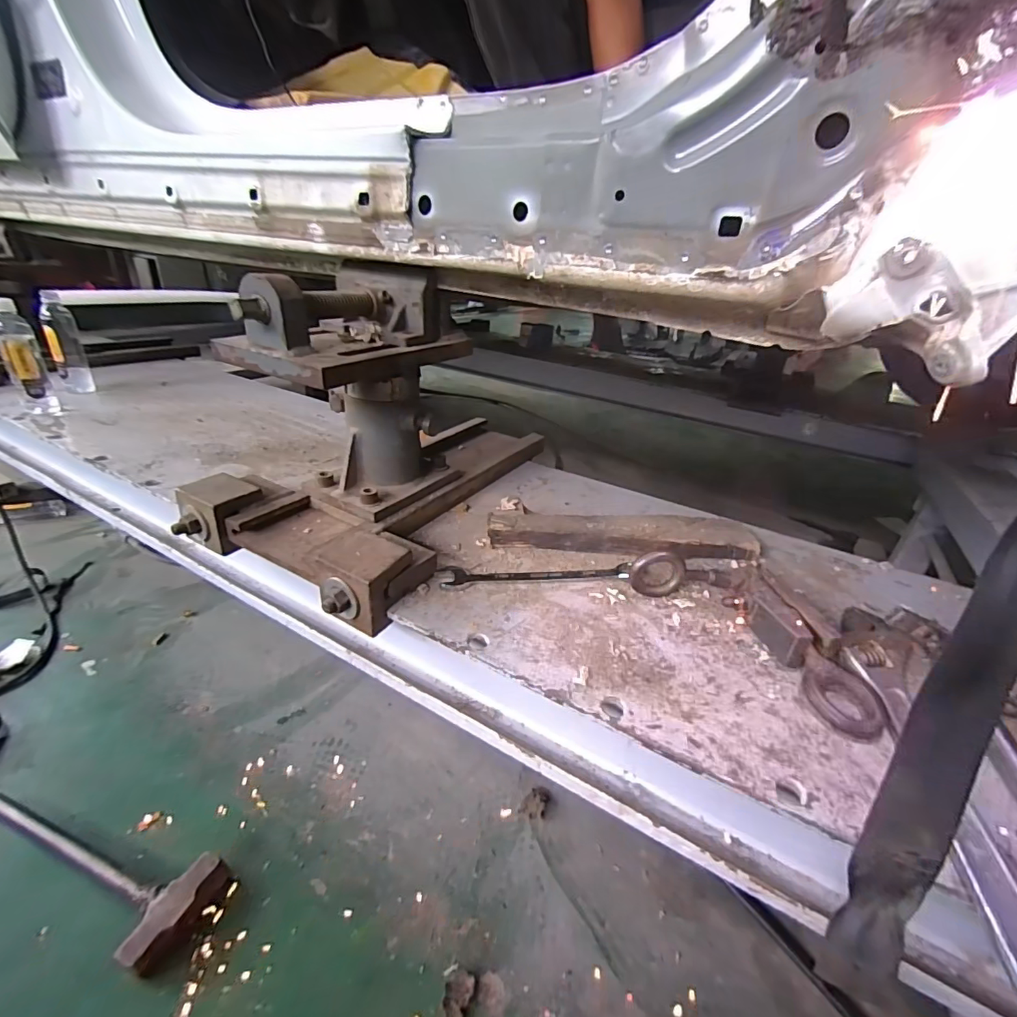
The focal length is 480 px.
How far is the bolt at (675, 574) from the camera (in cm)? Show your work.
Opposite edges: (630, 586), (721, 569)
Actual size ≈ 11.3 cm
Apparent size = √((721 - 630)² + (586 - 569)²) = 93 px
Distance from the camera = focal length × actual size / apparent size = 480 × 11.3 / 93 = 58.3 cm
